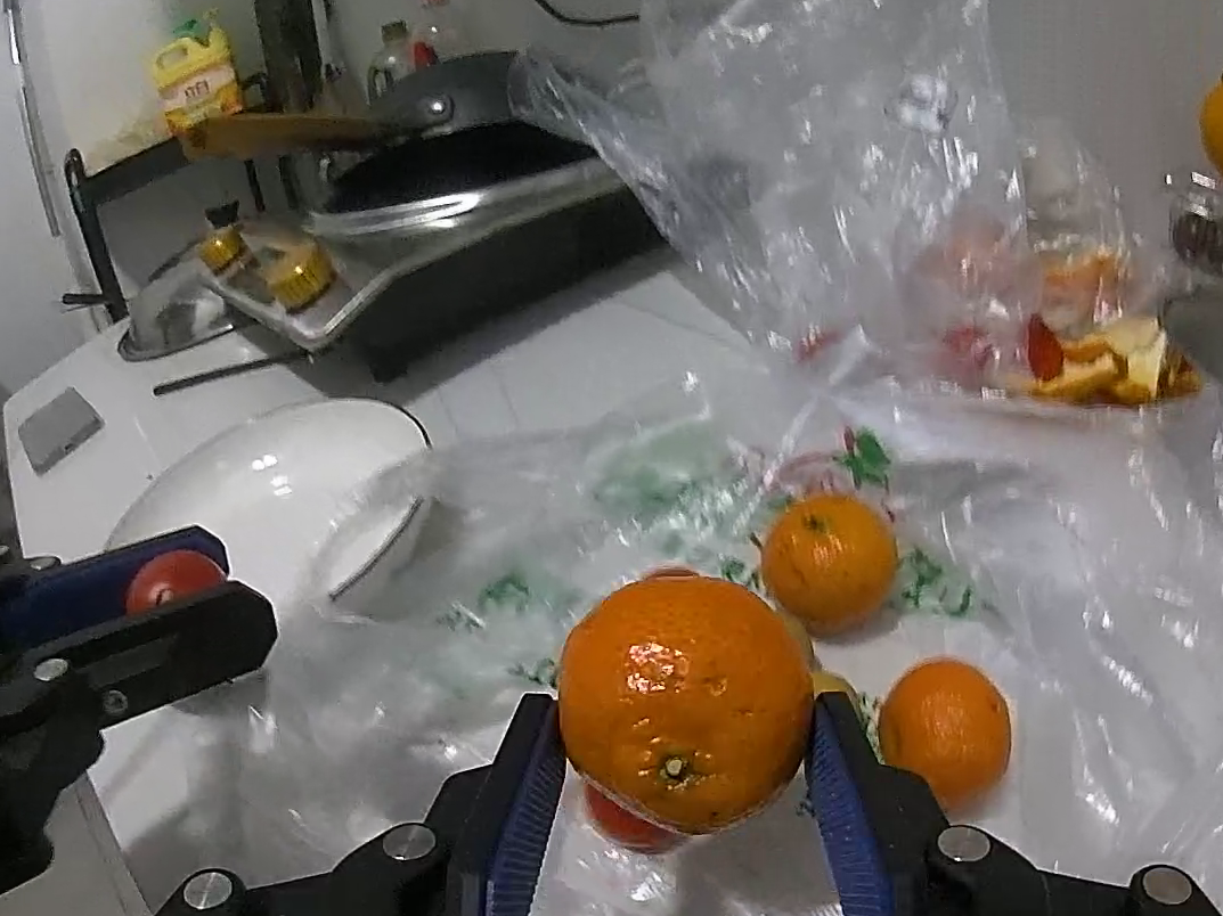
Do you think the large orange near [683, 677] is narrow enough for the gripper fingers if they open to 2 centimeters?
No.
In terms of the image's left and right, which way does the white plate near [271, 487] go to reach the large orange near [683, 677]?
Right.
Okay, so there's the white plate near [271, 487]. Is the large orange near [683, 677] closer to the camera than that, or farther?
Closer.
